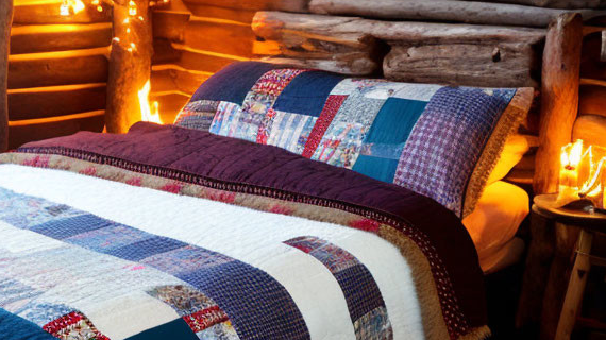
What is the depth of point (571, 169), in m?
3.910
